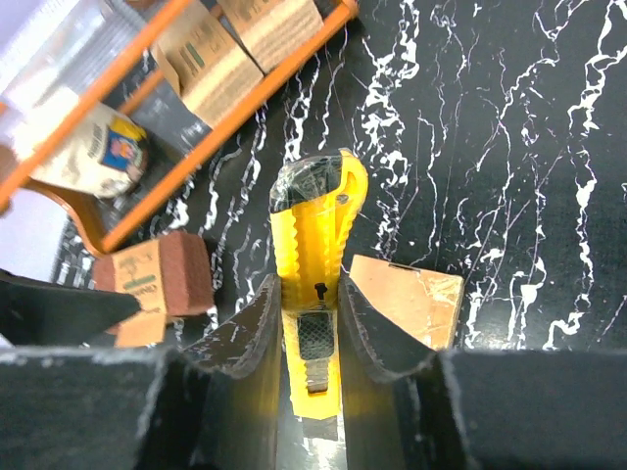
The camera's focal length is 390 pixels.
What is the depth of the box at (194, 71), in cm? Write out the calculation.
Physical span ≈ 9.7 cm
Edge pixels: (174, 90), (232, 38)
Span in the image = √((232 − 174)² + (90 − 38)²) = 78 px
Depth = focal length × physical span ÷ span in the image = 390 × 9.7 ÷ 78 = 48.5 cm
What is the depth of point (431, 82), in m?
0.442
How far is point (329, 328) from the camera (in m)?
0.151
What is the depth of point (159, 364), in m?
0.034
